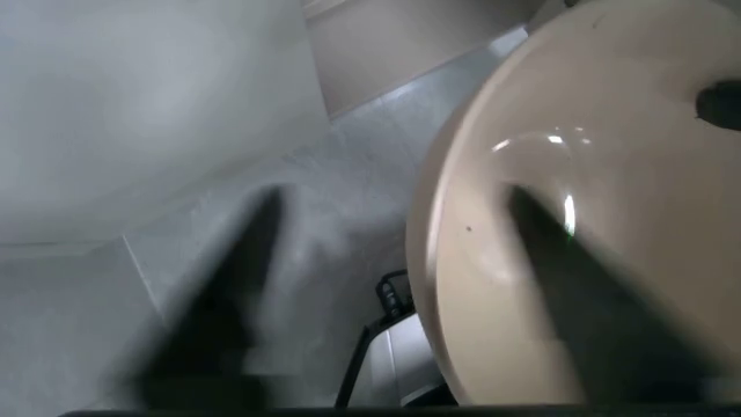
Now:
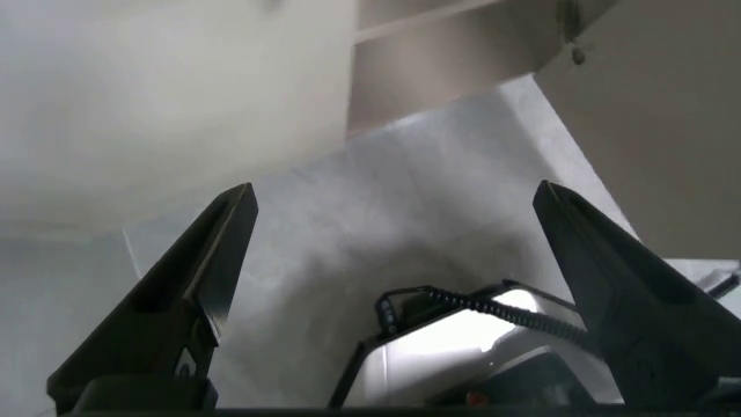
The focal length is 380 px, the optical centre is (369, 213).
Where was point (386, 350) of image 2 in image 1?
[389, 334]
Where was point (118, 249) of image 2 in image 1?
[121, 258]
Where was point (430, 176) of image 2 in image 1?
[426, 148]
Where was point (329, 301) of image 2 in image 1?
[336, 287]
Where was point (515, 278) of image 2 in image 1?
hidden
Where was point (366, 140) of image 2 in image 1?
[355, 118]
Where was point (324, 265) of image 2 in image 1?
[327, 252]
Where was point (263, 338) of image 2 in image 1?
[275, 330]
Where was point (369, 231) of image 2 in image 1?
[369, 211]
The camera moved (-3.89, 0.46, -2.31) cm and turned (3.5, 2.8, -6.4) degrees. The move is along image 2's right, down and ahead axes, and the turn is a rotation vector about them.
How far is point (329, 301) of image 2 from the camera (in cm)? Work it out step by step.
Match in image 1: (336, 287)
Lens distortion: small
Without the rotation = (336, 287) rotated by (-3.5, -2.8, 6.4) degrees = (307, 307)
Parallax in x = 307 - 329 = -22 px
Pixels from centre = 307 - 369 = -62 px
Depth = (focal length * move right - pixels from centre * move ahead) / parallax = (380 * (-3.89) - (-62) * (-2.31)) / (-22) = (-1478.2 - 143.22) / (-22) = -1621.42 / (-22) = 73.7 cm
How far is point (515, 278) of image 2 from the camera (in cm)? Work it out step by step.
Match in image 1: hidden, so can't triangulate
Depth by eye: about 78.7 cm
